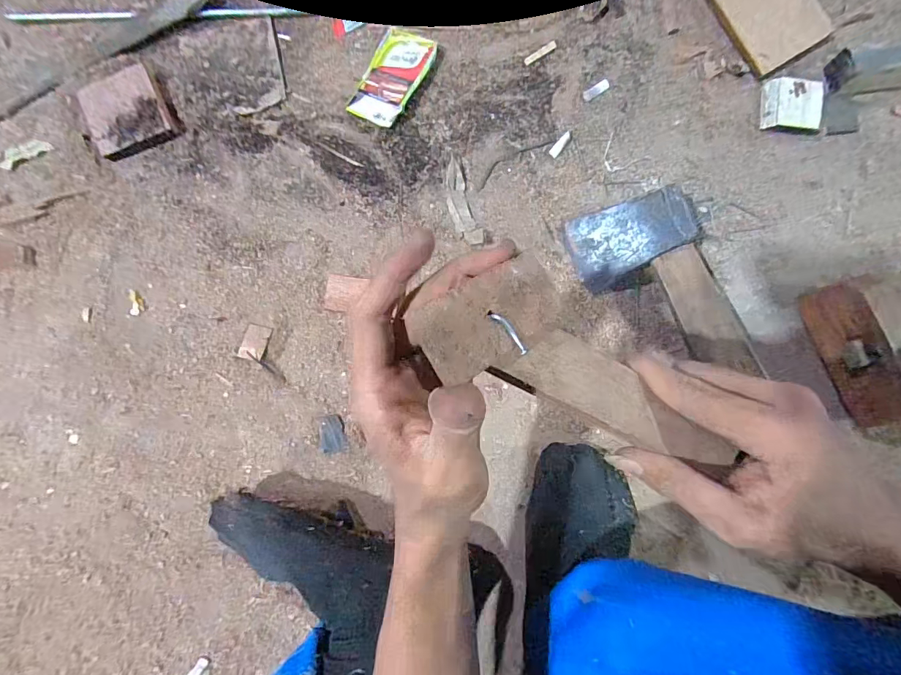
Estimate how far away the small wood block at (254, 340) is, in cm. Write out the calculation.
Edge pixels: (260, 325), (249, 360)
Real size ≈ 3.7 cm
Size in the image = √((260 − 249)² + (360 − 325)²) = 37 px
Focal length ≈ 430 px
Distance from the camera = focal length × real size ÷ size in the image = 430 × 3.7 ÷ 37 = 43.0 cm
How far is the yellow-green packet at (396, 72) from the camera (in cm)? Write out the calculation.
Edge pixels: (416, 34), (370, 122)
Real size ≈ 10.6 cm
Size in the image = √((416 − 370)² + (122 − 34)²) = 99 px
Distance from the camera = focal length × real size ÷ size in the image = 430 × 10.6 ÷ 99 = 46.0 cm
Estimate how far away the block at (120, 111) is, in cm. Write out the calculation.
Edge pixels: (86, 129), (162, 95)
Real size ≈ 8.8 cm
Size in the image = √((162 − 86)² + (129 − 95)²) = 83 px
Distance from the camera = focal length × real size ÷ size in the image = 430 × 8.8 ÷ 83 = 45.6 cm
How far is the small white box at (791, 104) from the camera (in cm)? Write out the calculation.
Edge pixels: (759, 104), (824, 104)
Real size ≈ 6.7 cm
Size in the image = 824 − 759 = 65 px
Distance from the camera = focal length × real size ÷ size in the image = 430 × 6.7 ÷ 65 = 44.3 cm
